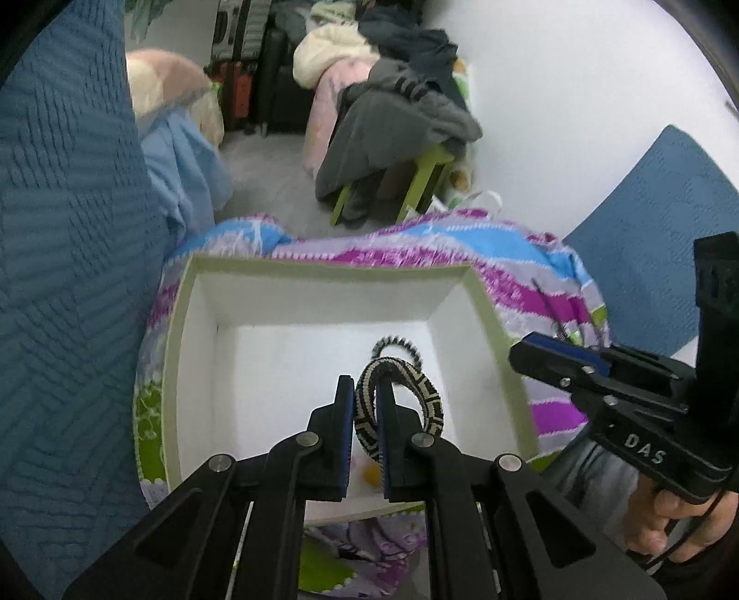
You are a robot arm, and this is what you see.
The depth of the spot at pixel 333,116 exceeds that of the spot at pixel 154,453 by 74.4 centimetres.
The depth of the spot at pixel 249,441 exceeds that of the spot at pixel 165,399 by 8.8 centimetres.
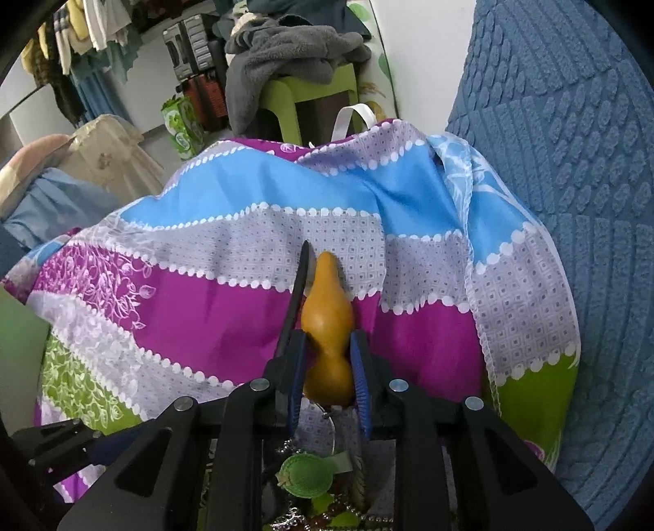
The depth of the spot at pixel 135,235 exceeds that of the spot at pixel 250,332 by 4.2 centimetres.
